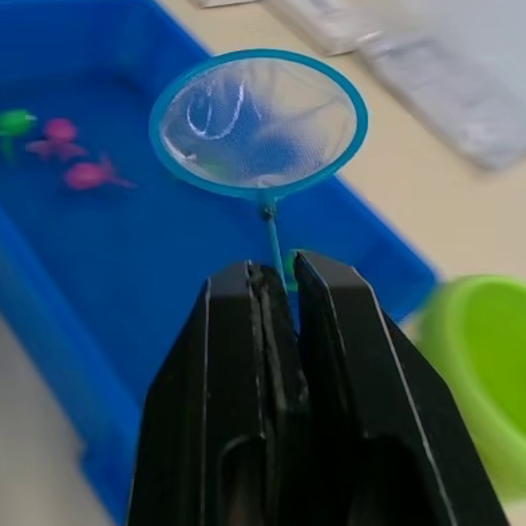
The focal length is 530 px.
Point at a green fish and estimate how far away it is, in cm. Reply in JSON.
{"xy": [15, 123], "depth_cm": 31.8}
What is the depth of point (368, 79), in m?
0.59
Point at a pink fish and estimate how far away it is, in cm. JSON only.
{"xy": [59, 131], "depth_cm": 33.2}
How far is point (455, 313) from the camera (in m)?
0.24
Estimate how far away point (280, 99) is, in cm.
19.5
